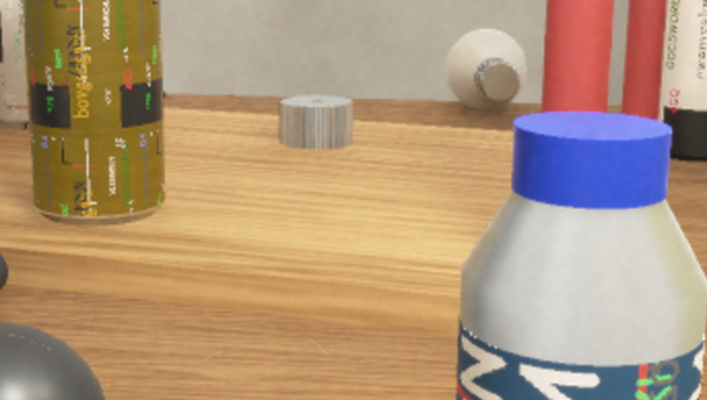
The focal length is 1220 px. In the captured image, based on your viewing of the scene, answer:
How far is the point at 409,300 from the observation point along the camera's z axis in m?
0.404

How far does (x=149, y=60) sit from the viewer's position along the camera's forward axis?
1.552 feet

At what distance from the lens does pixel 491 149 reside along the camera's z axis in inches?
24.95

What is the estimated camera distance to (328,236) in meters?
0.468

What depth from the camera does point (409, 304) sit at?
40.5cm

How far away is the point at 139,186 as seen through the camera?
479 millimetres
